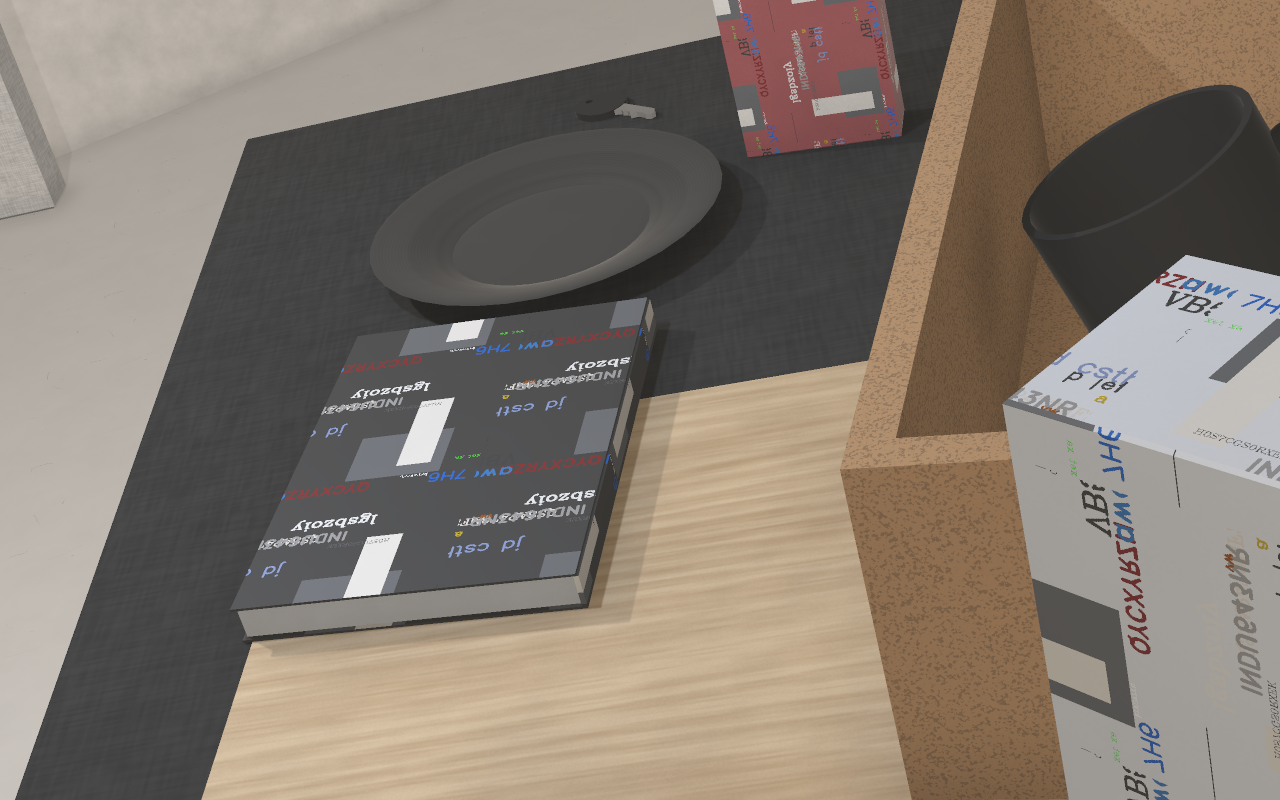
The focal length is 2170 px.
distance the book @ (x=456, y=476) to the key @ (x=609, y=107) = 351 millimeters
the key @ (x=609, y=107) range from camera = 1121 millimeters
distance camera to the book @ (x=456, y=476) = 824 millimeters
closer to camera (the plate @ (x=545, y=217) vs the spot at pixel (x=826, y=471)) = the spot at pixel (x=826, y=471)
